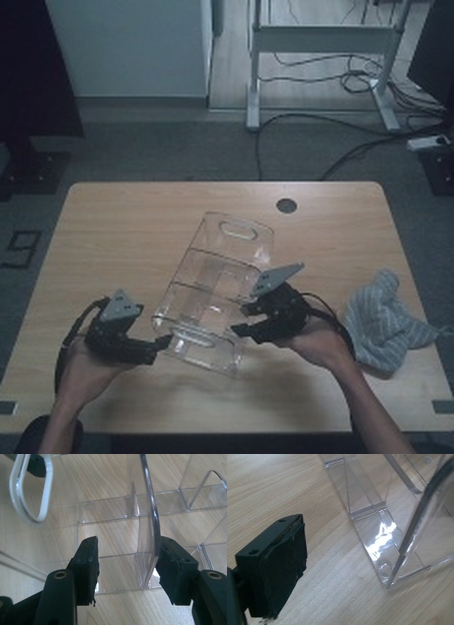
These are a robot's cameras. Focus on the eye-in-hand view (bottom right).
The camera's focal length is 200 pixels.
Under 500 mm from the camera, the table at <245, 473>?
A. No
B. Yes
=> B.
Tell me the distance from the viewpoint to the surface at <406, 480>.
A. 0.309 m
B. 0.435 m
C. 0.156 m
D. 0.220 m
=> D.
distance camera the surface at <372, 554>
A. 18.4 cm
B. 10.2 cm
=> A.
